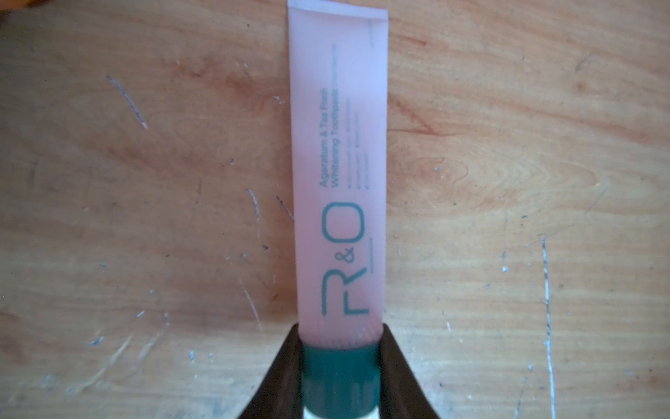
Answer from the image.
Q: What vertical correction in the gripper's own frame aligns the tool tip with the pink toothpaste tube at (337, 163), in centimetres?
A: 6.0 centimetres up.
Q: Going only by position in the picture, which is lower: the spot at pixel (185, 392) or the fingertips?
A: The spot at pixel (185, 392).
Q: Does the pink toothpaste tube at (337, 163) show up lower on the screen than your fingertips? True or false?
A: False.
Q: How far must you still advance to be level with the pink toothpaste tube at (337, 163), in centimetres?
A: 2.6 centimetres forward.
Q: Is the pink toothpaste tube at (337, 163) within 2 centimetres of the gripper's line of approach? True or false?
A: false
